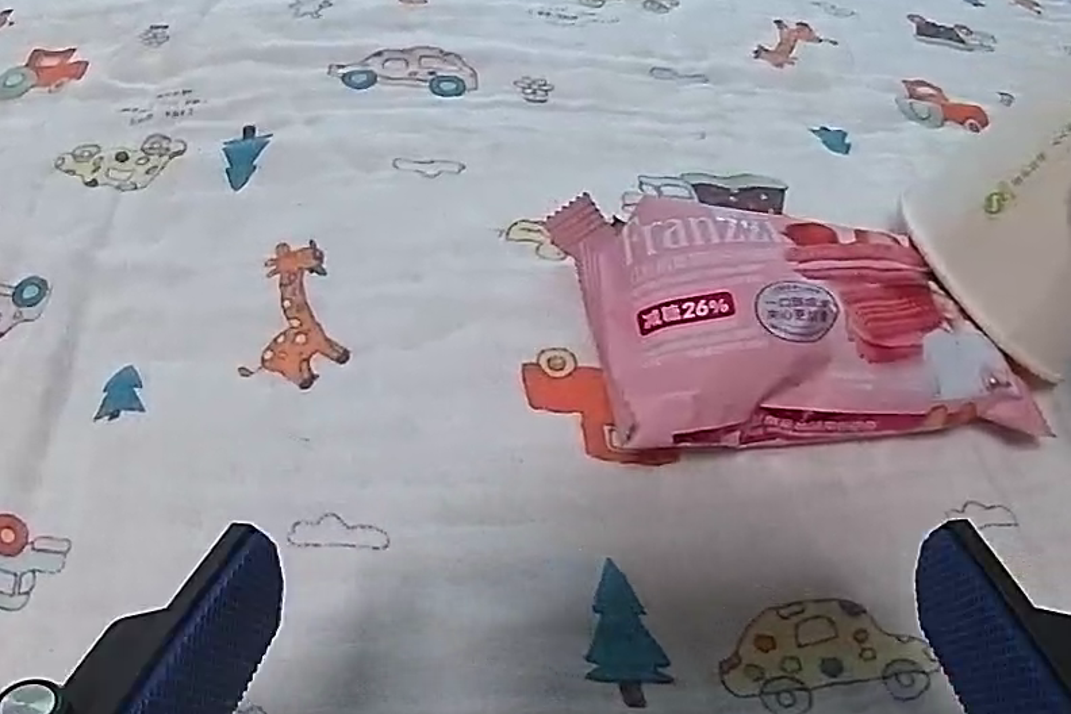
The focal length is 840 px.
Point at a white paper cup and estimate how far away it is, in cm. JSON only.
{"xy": [1027, 233], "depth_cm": 19.6}
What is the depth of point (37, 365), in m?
0.189
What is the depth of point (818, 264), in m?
0.198
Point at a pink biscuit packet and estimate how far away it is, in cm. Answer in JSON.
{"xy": [733, 325], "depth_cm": 18.6}
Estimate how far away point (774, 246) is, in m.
0.201
